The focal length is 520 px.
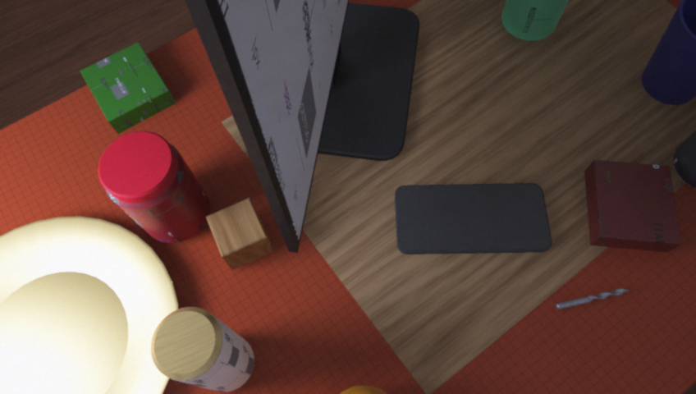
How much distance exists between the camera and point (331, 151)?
23.13 inches

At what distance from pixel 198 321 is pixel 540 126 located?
432mm

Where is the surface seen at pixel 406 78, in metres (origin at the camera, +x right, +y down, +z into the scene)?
(0.070, -0.141, 0.624)

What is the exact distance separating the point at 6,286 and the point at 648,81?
2.417 feet

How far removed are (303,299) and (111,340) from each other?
0.628 feet

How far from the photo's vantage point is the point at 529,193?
1.841 feet

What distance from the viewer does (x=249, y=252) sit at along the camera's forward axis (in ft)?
1.713

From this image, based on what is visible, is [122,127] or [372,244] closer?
[372,244]

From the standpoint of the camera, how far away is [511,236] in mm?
542

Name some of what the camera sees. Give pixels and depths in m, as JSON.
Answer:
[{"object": "box", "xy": [631, 206], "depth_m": 0.531}, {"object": "jar", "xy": [154, 186], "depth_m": 0.454}]

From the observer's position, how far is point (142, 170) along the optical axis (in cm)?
46.1

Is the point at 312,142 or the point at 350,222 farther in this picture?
the point at 350,222

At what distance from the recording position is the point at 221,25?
209 millimetres

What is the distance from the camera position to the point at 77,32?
148.8 centimetres

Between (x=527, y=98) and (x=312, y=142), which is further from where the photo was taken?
(x=527, y=98)

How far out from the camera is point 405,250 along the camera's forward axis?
1.768ft

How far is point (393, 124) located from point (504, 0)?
24.4 cm

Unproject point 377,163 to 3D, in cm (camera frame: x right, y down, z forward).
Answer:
(3.3, -3.7, 59.0)
